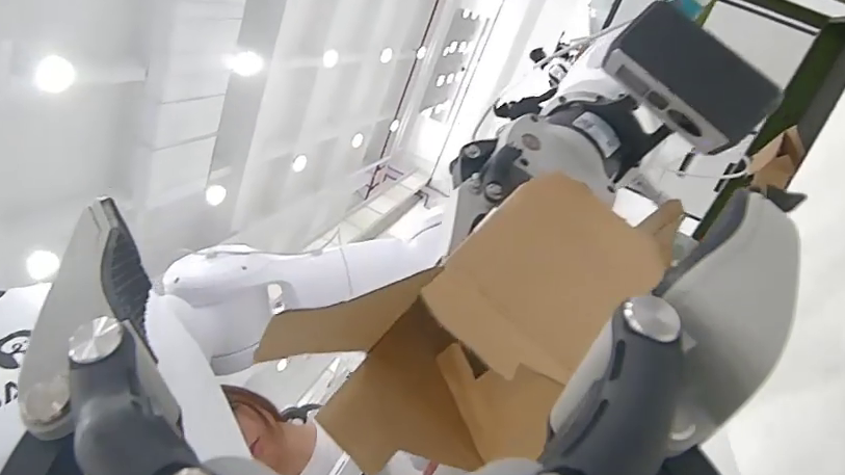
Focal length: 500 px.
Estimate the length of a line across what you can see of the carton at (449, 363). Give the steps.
True size ≈ 18.1 cm
Endpoints: (326, 429), (668, 248)
Apparent size = √((668 − 326)² + (429 − 248)²) = 387 px
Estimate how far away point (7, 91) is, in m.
3.55
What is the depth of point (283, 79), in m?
5.43
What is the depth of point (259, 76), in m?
5.08
